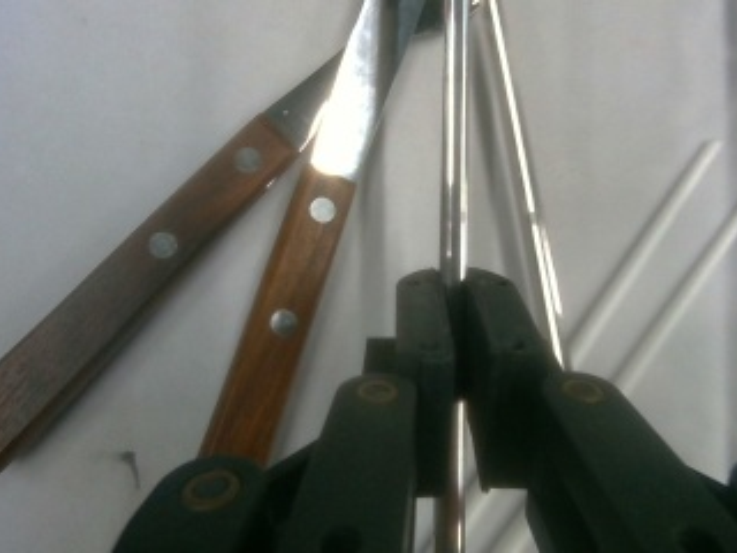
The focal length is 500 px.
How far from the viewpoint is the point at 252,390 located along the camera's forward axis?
0.382 feet

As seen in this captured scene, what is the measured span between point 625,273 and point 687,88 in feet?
0.200

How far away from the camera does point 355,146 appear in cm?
12.2

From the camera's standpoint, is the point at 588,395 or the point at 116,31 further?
the point at 116,31

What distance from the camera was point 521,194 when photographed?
0.138 m

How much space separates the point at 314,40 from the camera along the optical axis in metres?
0.129

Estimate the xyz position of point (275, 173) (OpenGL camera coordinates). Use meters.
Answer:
(-0.022, 0.024, -0.120)

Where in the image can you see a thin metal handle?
[452,139]

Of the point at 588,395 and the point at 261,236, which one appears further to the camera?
the point at 261,236

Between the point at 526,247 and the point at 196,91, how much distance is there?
0.310ft

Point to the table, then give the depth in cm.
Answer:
(56, 127), 12.0 cm

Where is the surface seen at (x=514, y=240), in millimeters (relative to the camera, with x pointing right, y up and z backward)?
(41, 10, -138)

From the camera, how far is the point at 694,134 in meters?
0.146

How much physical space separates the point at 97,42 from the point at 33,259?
0.172 ft

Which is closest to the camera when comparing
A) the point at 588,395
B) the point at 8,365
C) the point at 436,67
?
the point at 588,395

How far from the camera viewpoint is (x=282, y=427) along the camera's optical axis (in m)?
0.129

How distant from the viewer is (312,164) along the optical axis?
0.120 m

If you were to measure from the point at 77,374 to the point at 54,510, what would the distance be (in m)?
0.035

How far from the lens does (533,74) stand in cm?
13.8
